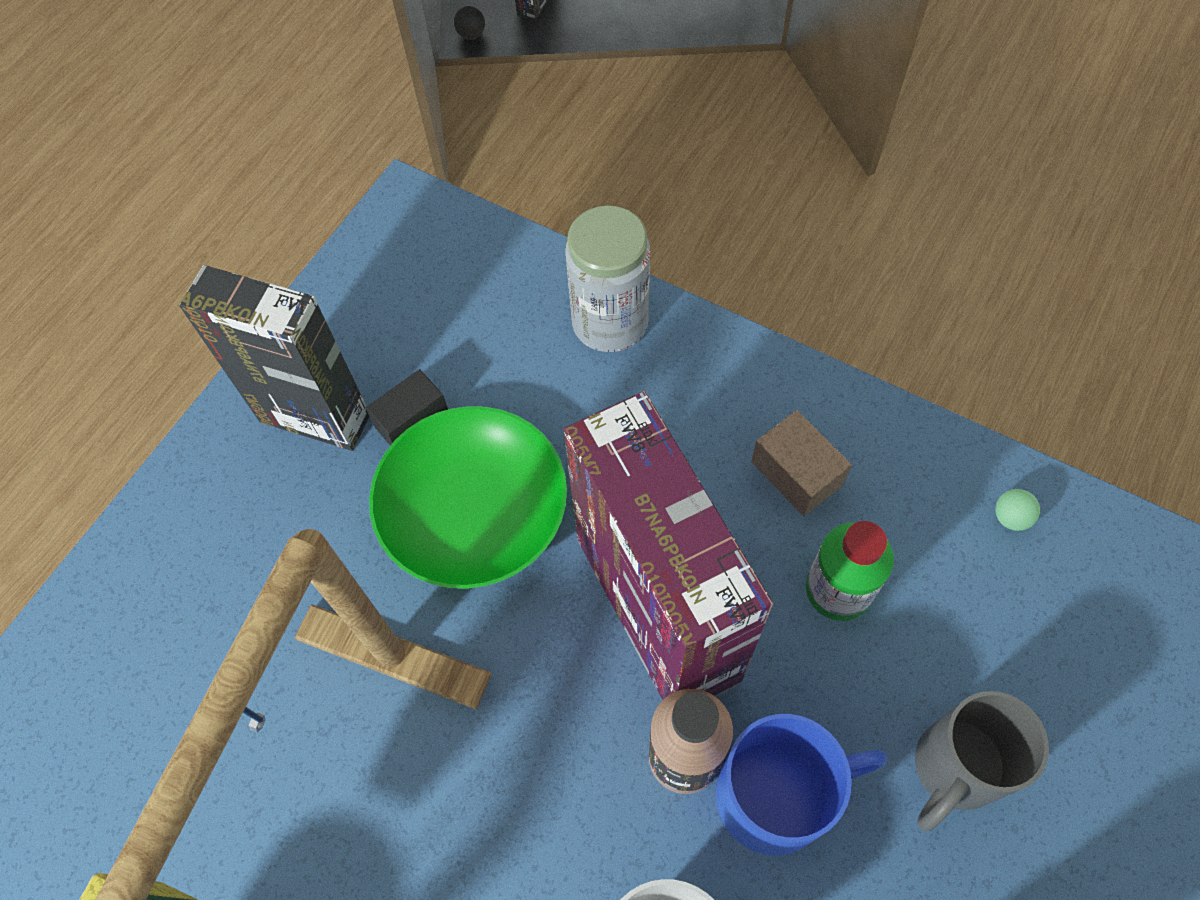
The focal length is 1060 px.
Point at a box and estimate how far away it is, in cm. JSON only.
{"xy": [800, 462], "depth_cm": 87.5}
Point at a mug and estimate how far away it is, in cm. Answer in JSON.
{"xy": [787, 783], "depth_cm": 80.3}
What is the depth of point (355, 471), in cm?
93.0
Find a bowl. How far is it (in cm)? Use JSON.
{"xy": [467, 497], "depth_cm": 91.2}
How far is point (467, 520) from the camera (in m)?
0.902
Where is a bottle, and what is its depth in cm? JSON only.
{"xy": [689, 740], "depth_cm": 68.1}
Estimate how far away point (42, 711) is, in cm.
84.6
